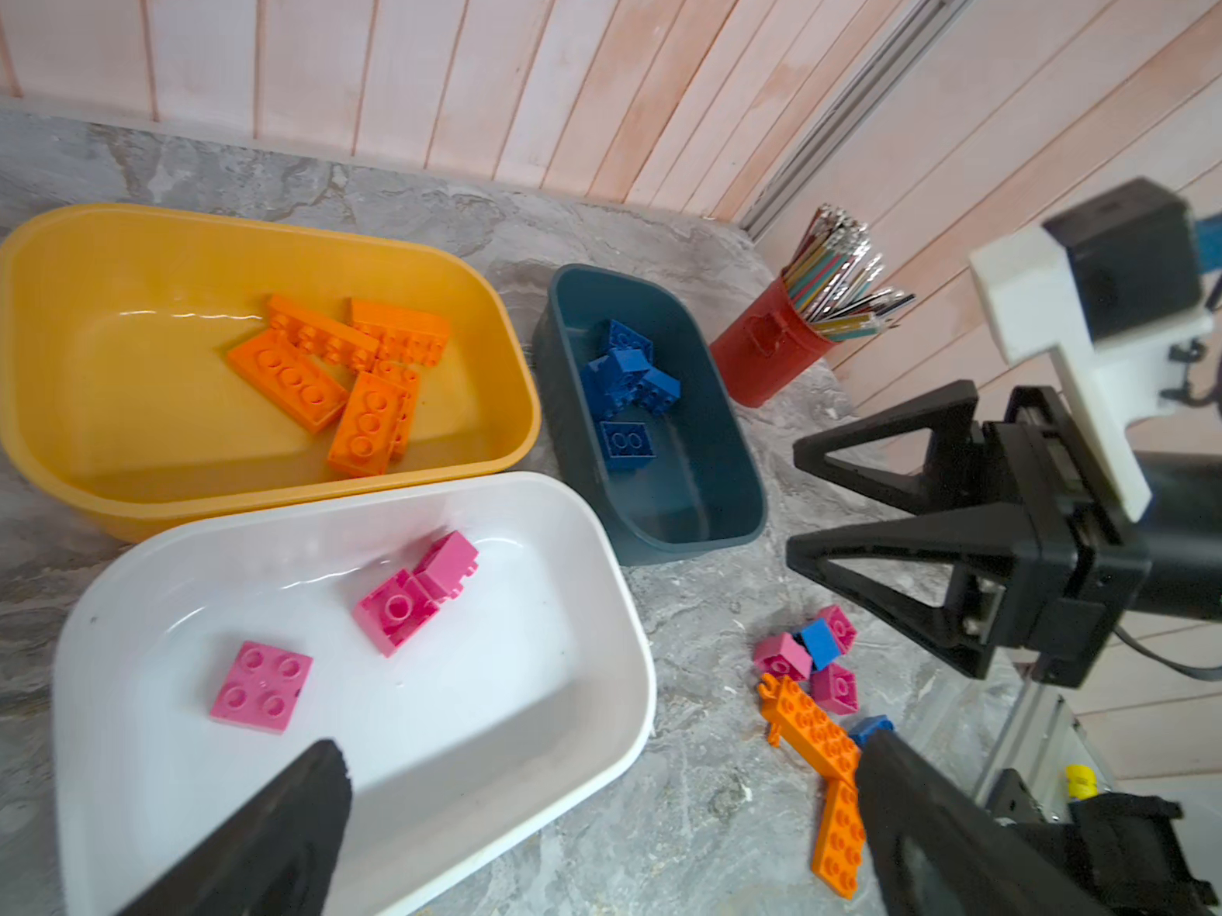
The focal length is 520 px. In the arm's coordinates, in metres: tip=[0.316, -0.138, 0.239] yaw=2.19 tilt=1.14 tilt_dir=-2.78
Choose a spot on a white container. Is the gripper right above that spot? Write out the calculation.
White container: pixel (484, 727)
Where the gripper would land: (374, 823)
Offset right in the image ~ 0.051 m
Offset up in the image ~ 0.044 m
Image right, in the arm's axes = (cos(yaw), sin(yaw)) = (cos(2.19), sin(2.19)) = (-0.580, 0.814)
Image up, in the arm's axes = (-sin(yaw), cos(yaw)) = (-0.814, -0.580)
Move = offset right * image right + offset up * image up = 0.051 * (-0.580, 0.814) + 0.044 * (-0.814, -0.580) = (-0.065, 0.016) m
Goal = tip + move = (0.316, -0.138) + (-0.065, 0.016) = (0.251, -0.122) m
Distance to move = sqrt((-0.065)**2 + 0.016**2) = 0.067 m
Lined up (within 0.02 m)? 0.067 >= 0.02, so no
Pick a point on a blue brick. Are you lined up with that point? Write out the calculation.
Blue brick: pixel (815, 636)
Where the gripper would land: (374, 823)
Offset right in the image ~ 0.322 m
Offset up in the image ~ 0.126 m
Image right, in the arm's axes = (cos(yaw), sin(yaw)) = (cos(2.19), sin(2.19)) = (-0.580, 0.814)
Image up, in the arm's axes = (-sin(yaw), cos(yaw)) = (-0.814, -0.580)
Move = offset right * image right + offset up * image up = 0.322 * (-0.580, 0.814) + 0.126 * (-0.814, -0.580) = (-0.289, 0.189) m
Goal = tip + move = (0.316, -0.138) + (-0.289, 0.189) = (0.027, 0.051) m
Distance to move = sqrt((-0.289)**2 + 0.189**2) = 0.345 m
Lined up (within 0.02 m)? 0.345 >= 0.02, so no
